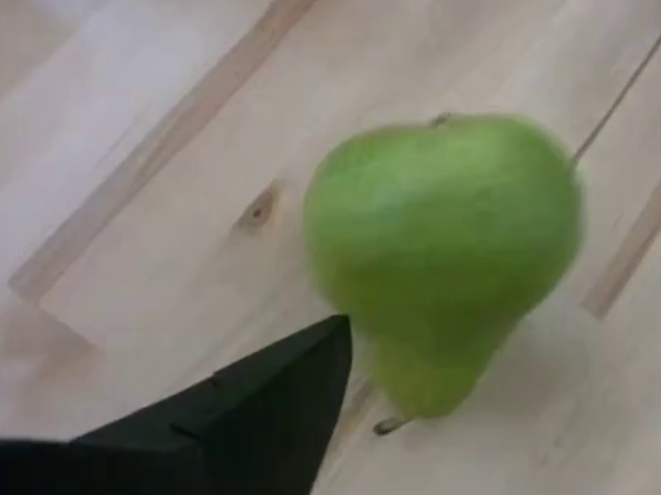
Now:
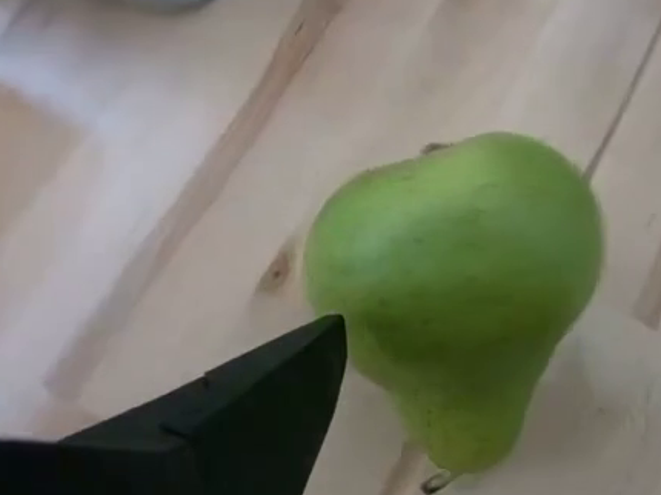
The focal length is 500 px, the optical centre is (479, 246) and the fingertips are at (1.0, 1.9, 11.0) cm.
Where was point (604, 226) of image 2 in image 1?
[585, 221]
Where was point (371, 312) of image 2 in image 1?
[364, 267]
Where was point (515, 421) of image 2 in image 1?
[471, 381]
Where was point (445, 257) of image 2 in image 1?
[444, 227]
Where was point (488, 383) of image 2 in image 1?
[453, 348]
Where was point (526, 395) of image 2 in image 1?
[481, 362]
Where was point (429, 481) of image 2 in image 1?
[382, 424]
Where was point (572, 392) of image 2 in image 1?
[518, 363]
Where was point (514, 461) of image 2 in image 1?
[463, 414]
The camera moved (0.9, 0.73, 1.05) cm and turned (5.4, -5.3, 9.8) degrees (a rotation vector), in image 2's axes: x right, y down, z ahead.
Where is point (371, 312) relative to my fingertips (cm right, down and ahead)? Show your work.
In image 1: (364, 267)
Lens distortion: small
Without the rotation = (364, 267) rotated by (-5.4, 5.3, -9.8) degrees = (420, 329)
Disparity in x = 420 - 371 = 49 px
Pixels from centre = 420 - 479 = -59 px
Depth = (focal length * move right - pixels from centre * move ahead) / disparity = (500 * 0.9 - (-59) * 1.05) / 49 = (450 - (-61.95)) / 49 = 511.95 / 49 = 10.4 cm
Right of the camera = (x - centre x) * depth / focal length = (371 - 479) * 10.4 / 500 = -2.2 cm
Down from the camera = (y - centre y) * depth / focal length = (312 - 246) * 10.4 / 500 = 1.4 cm
From the fingertips = (right, down, depth) - fingertips = (-2.2, 1.4, 10.4) - (1.0, 1.9, 11.0) = (-3.2, -0.5, -0.6) cm
Between the fingers? maybe
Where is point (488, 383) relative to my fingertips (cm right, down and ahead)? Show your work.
In image 1: (453, 348)
Lens distortion: small
Without the rotation = (453, 348) rotated by (-5.4, 5.3, -9.8) degrees = (521, 397)
Disparity in x = 521 - 488 = 33 px
Pixels from centre = 521 - 479 = 42 px
Depth = (focal length * move right - pixels from centre * move ahead) / disparity = (500 * 0.9 - 42 * 1.05) / 33 = (450 - 44.1) / 33 = 405.9 / 33 = 12.3 cm
Right of the camera = (x - centre x) * depth / focal length = (488 - 479) * 12.3 / 500 = 0.2 cm
Down from the camera = (y - centre y) * depth / focal length = (383 - 246) * 12.3 / 500 = 3.4 cm
From the fingertips = (right, down, depth) - fingertips = (0.2, 3.4, 12.3) - (1.0, 1.9, 11.0) = (-0.8, 1.5, 1.3) cm
Between the fingers? no
